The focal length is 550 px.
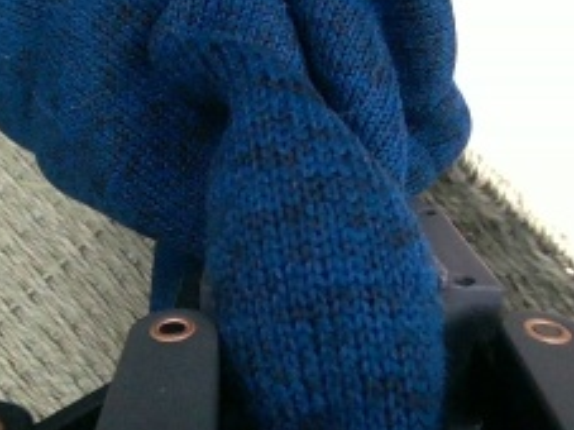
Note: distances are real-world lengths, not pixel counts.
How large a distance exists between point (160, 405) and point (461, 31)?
0.950 feet

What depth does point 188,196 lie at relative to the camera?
108 millimetres

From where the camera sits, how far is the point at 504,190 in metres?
0.161

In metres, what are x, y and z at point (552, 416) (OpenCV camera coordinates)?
(0.028, 0.021, 0.059)

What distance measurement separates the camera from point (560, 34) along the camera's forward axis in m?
0.302

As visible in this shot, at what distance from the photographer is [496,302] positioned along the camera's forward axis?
8.0 cm

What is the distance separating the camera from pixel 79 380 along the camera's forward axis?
254mm

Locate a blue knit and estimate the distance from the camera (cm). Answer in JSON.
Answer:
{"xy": [317, 271], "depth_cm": 7.3}

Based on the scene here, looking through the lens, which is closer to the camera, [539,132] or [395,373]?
[395,373]

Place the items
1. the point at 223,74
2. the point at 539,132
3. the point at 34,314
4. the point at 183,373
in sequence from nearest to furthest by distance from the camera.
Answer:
the point at 183,373 → the point at 223,74 → the point at 34,314 → the point at 539,132

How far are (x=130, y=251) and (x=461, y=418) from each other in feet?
0.692

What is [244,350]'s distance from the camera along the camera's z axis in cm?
7.3

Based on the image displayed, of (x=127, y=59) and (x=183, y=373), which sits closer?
(x=183, y=373)

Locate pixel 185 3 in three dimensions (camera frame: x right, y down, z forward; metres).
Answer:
(-0.017, -0.036, 0.093)

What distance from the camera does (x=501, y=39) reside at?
0.985 feet

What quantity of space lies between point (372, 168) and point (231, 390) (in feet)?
0.125

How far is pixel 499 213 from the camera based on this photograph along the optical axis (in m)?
0.167
